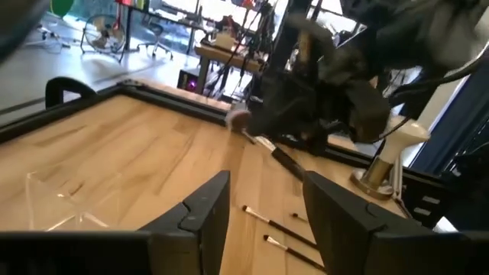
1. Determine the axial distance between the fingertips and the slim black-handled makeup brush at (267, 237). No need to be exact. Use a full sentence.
The forward offset of the slim black-handled makeup brush at (267, 237) from the gripper's fingertips along the gripper's pointing direction is 19 centimeters.
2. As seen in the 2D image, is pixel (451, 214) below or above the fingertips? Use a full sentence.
Pixel (451, 214) appears below the fingertips in the 2D image.
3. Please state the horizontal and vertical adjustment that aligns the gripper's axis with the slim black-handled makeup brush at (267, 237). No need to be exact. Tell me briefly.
Shift 2 centimeters to the right and 20 centimeters down.
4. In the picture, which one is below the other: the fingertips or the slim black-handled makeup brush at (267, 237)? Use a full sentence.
In the picture, the slim black-handled makeup brush at (267, 237) is below the fingertips.
